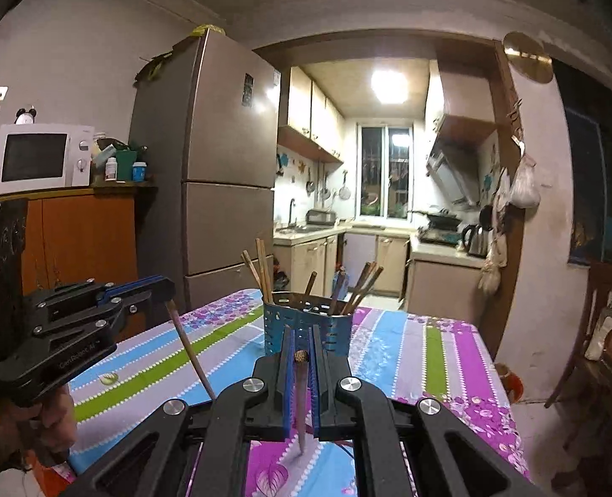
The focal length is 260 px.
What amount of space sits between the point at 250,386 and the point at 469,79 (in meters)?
1.886

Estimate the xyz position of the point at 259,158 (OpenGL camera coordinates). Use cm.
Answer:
(-21.9, 42.7, -116.4)

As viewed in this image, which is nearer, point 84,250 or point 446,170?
point 84,250

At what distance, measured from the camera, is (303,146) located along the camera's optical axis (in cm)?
253.8

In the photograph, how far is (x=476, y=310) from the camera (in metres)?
1.325

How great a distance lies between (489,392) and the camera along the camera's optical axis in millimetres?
320

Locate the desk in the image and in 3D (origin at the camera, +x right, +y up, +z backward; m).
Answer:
(447, 358), at (0.303, -0.226, -0.455)

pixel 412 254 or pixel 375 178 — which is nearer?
pixel 412 254

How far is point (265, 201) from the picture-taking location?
125.3cm

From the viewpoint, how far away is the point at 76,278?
643 millimetres

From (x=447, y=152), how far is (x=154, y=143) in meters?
2.019

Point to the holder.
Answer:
[303, 329]

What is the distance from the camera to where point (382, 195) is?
3.395 meters

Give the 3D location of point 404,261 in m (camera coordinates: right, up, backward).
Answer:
(1.113, -0.138, -2.780)

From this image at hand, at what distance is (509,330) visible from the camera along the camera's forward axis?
39.80 inches

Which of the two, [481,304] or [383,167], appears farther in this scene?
[383,167]

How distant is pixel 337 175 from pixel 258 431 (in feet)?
11.670

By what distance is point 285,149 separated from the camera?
264.1 centimetres

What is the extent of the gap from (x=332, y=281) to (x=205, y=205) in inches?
79.40
